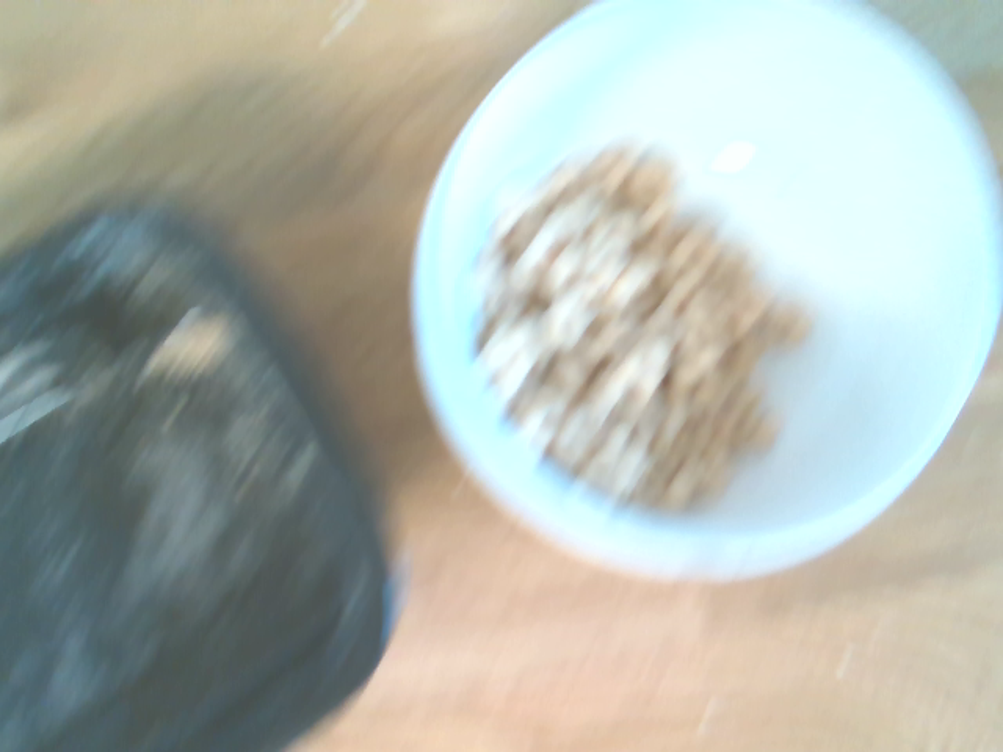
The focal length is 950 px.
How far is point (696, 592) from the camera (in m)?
0.280
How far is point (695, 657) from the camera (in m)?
0.277
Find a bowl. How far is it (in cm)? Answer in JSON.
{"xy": [789, 152], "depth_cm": 29.5}
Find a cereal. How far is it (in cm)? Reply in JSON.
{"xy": [629, 325], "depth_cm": 28.6}
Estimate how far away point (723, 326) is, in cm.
28.6
